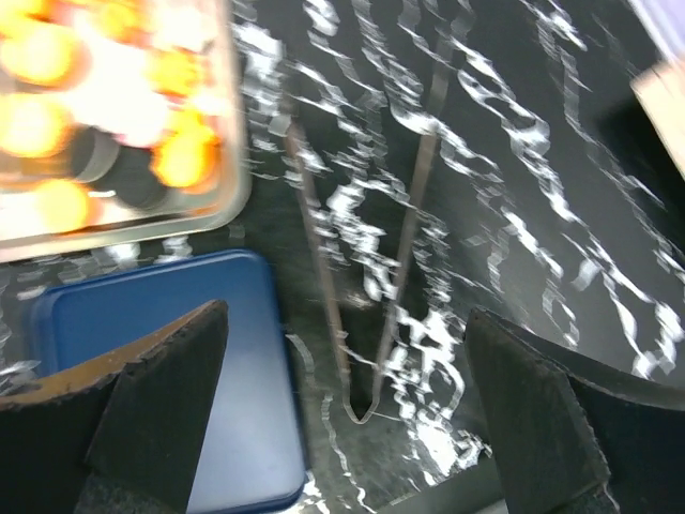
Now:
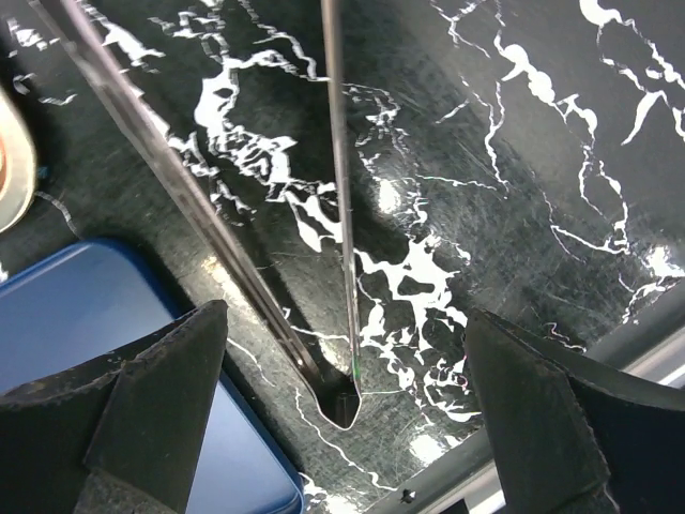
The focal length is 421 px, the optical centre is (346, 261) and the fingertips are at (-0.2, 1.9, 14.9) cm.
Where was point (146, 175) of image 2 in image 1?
[294, 226]
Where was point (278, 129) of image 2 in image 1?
[377, 224]
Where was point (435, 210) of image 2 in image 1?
[455, 296]
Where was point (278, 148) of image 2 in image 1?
[374, 234]
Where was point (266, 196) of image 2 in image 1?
[358, 258]
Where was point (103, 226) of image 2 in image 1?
[255, 246]
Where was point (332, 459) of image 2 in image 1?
[335, 465]
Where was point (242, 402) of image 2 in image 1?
[290, 393]
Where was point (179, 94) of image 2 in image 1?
[328, 190]
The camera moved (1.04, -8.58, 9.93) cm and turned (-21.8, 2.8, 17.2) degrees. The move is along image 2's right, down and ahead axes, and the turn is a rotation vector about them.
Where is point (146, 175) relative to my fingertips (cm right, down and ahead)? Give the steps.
In image 1: (294, 226)
Lens distortion: small
Corrected for the turn = (294, 226) rotated by (21.8, -2.8, -17.2) degrees = (232, 76)
Parallax in y = 76 - 175 = -99 px
Pixels from centre = 76 - 261 = -185 px
Depth = (focal length * move down - pixels from centre * move ahead) / parallax = (421 * (-8.58) - (-185) * 9.93) / (-99) = (-3612.18 - (-1837.05)) / (-99) = -1775.13 / (-99) = 17.9 cm
Right of the camera = (x - centre x) * depth / focal length = (146 - 346) * 17.9 / 421 = -8.5 cm
Down from the camera = (y - centre y) * depth / focal length = (175 - 261) * 17.9 / 421 = -3.7 cm
Offset = (right, down, depth) - fingertips = (-8.5, -3.7, 17.9) - (-0.2, 1.9, 14.9) = (-8.3, -5.6, 3.0) cm
Between the fingers? no
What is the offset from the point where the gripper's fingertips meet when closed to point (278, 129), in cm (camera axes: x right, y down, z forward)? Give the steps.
In image 1: (377, 224)
Lens distortion: small
Corrected for the turn = (377, 224) rotated by (21.8, -2.8, -17.2) degrees = (319, 45)
Parallax in y = 45 - 129 = -84 px
Pixels from centre = 45 - 261 = -216 px
Depth = (focal length * move down - pixels from centre * move ahead) / parallax = (421 * (-8.58) - (-216) * 9.93) / (-84) = (-3612.18 - (-2144.88)) / (-84) = -1467.3 / (-84) = 17.5 cm
Right of the camera = (x - centre x) * depth / focal length = (278 - 346) * 17.5 / 421 = -2.8 cm
Down from the camera = (y - centre y) * depth / focal length = (129 - 261) * 17.5 / 421 = -5.5 cm
Offset = (right, down, depth) - fingertips = (-2.8, -5.5, 17.5) - (-0.2, 1.9, 14.9) = (-2.6, -7.4, 2.6) cm
Between the fingers? no
